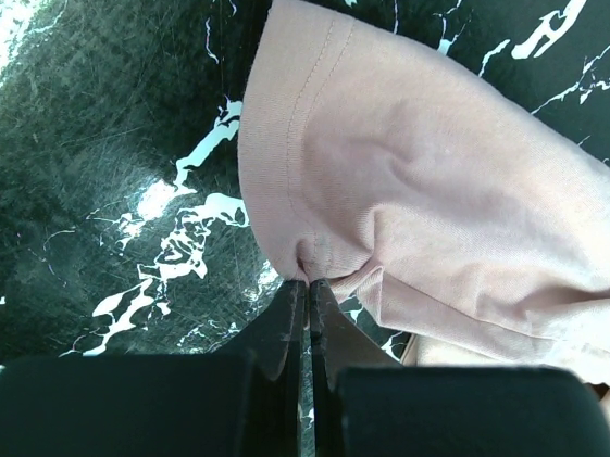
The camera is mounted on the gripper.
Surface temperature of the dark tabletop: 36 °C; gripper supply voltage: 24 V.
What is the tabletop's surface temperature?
The tabletop's surface temperature is 36 °C.
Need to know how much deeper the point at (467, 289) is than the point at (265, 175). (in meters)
0.047 meters
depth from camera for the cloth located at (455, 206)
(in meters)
0.176 meters
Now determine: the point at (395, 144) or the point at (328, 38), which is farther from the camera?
the point at (395, 144)
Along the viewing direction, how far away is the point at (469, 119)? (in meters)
0.160 meters
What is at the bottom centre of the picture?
It is a black gripper with two fingers.
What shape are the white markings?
They are irregular, jagged streaks like branching veins.
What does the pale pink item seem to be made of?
It seems to be made of soft knitted fabric.
